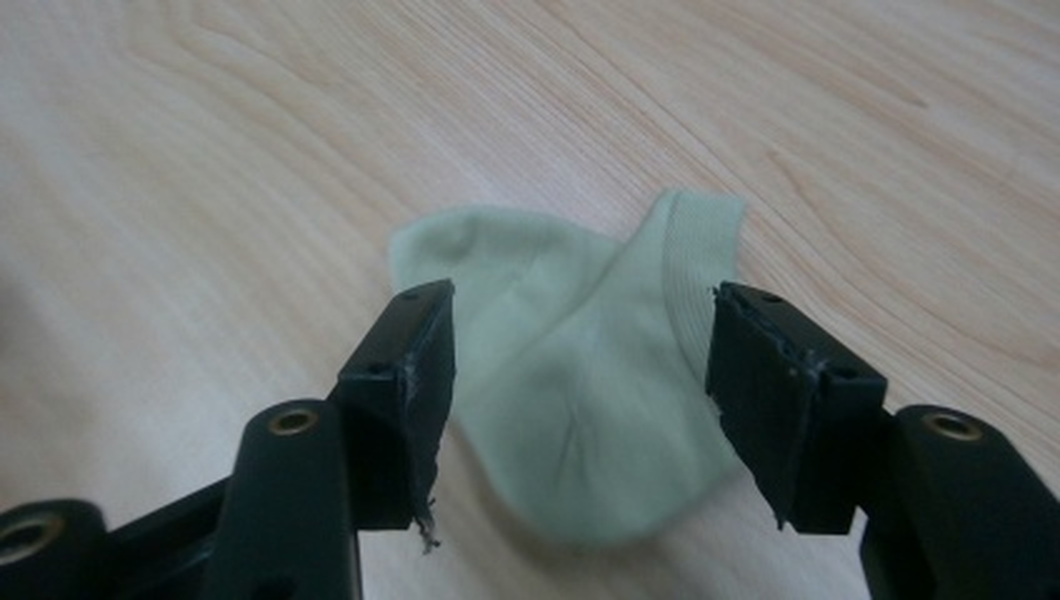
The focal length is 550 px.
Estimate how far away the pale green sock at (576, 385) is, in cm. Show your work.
Physical size ≈ 8.0 cm
Opposite edges: (565, 223), (588, 542)
Size in the image = √((588 - 565)² + (542 - 223)²) = 320 px
Depth = focal length · physical size / size in the image = 550 · 8.0 / 320 = 13.8 cm
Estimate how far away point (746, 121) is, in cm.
18.8
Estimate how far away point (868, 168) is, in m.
0.179
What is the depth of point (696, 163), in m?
0.179
